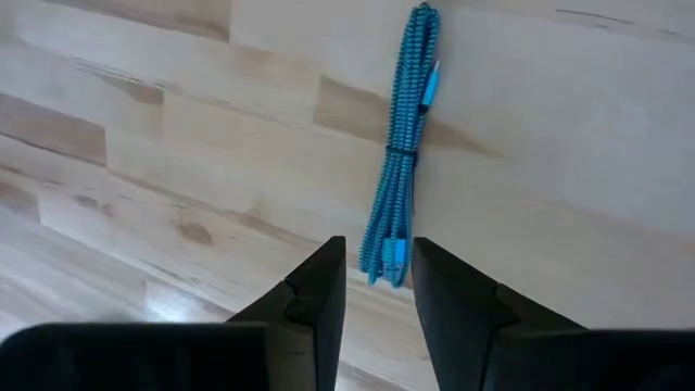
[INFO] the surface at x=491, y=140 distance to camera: 8 inches
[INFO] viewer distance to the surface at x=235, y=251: 11 inches
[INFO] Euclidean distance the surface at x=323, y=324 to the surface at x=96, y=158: 13 inches
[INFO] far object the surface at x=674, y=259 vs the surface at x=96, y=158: the surface at x=96, y=158
